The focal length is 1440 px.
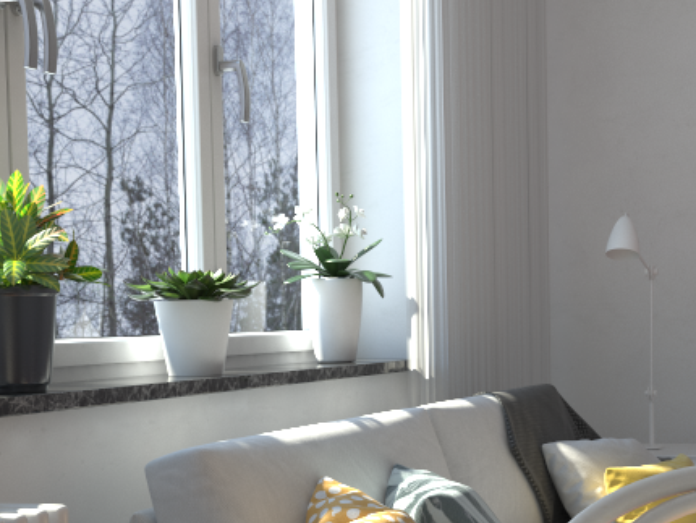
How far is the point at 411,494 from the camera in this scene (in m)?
2.70

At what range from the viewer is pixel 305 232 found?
13.3ft

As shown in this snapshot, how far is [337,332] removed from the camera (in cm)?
379

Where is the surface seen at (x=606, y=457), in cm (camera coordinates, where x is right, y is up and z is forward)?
(70, -53, 381)

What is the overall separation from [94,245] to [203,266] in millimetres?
387

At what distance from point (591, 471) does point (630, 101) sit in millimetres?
1782

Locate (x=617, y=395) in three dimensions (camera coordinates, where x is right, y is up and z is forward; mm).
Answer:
(963, -478, 5059)

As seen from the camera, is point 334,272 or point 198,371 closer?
point 198,371

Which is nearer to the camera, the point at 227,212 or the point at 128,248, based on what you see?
the point at 128,248

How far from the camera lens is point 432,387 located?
13.0ft

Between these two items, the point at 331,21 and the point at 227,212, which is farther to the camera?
the point at 331,21

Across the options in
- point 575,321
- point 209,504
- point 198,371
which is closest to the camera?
point 209,504

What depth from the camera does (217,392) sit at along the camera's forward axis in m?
2.99

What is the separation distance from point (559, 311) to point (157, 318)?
2360 millimetres

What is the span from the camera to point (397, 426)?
121 inches

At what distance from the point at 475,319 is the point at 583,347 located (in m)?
0.95

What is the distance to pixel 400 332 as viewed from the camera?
4.11 meters

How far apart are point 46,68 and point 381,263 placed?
60.2 inches

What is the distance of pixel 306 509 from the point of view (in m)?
2.55

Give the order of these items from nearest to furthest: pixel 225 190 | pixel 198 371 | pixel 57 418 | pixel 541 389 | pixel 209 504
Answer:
pixel 209 504, pixel 57 418, pixel 198 371, pixel 225 190, pixel 541 389

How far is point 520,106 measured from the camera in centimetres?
478

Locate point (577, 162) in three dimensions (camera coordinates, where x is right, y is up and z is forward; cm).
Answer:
(82, 35, 515)

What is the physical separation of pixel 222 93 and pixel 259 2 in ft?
1.10
